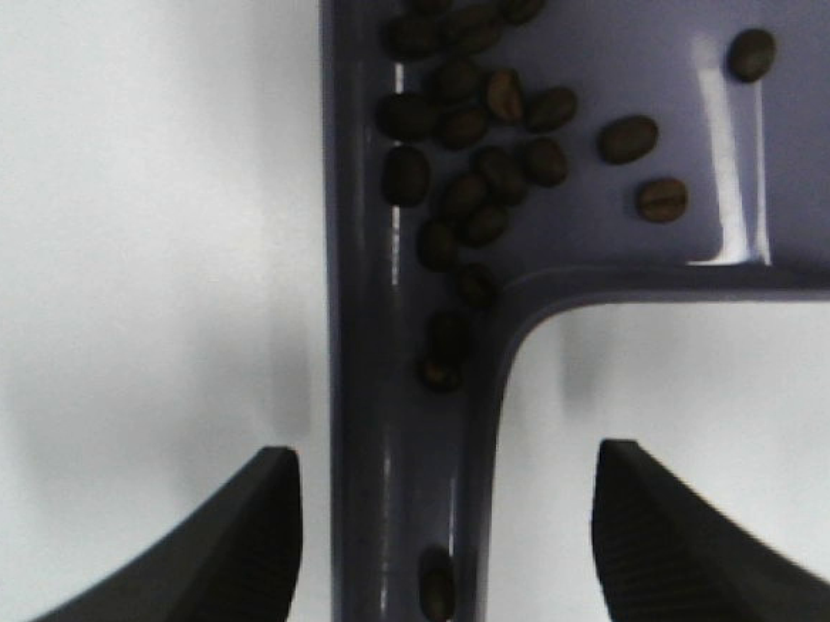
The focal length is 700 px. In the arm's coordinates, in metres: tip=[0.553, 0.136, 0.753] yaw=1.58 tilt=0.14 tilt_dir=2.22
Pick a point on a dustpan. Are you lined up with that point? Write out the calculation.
Dustpan: pixel (560, 242)
Spot straight below the gripper: (426, 426)
Offset right in the image ≈ 0.027 m
Offset up in the image ≈ 0.039 m
Image right, in the arm's axes = (cos(yaw), sin(yaw)) = (cos(1.58), sin(1.58)) = (-0.009, 1.000)
Image up, in the arm's axes = (-sin(yaw), cos(yaw)) = (-1.000, -0.009)
Move = offset right × image right + offset up × image up = 0.027 × (-0.009, 1.000) + 0.039 × (-1.000, -0.009) = (-0.039, 0.027) m
Target = tip + move = (0.553, 0.136) + (-0.039, 0.027) = (0.514, 0.163) m
Length of the move = √((-0.039)² + 0.027²) = 0.047 m
Lined up (within 0.02 m)? 0.047 ≥ 0.02, so no
